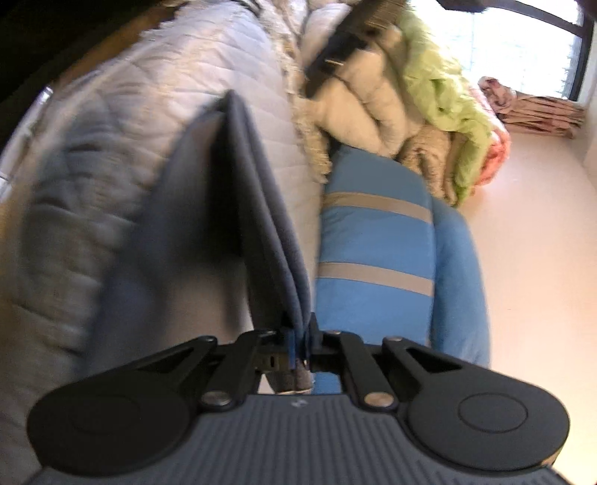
(1) Tell me by how much the surface at [263, 88] is farther from the camera than the surface at [93, 243].
Solution: 232 mm
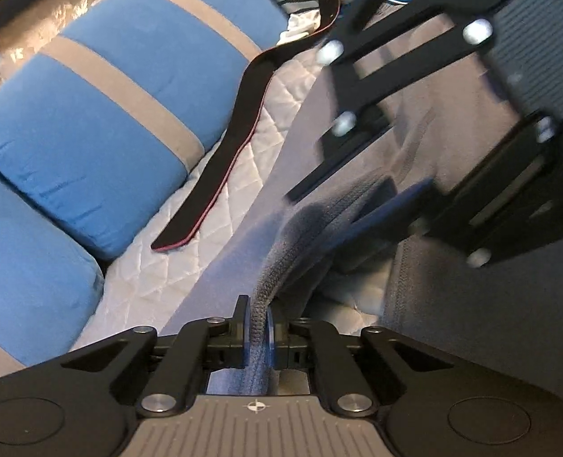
(2) Tell me by how much the surface at [201, 52] is farther from the camera than the surface at [42, 67].
Solution: 119 mm
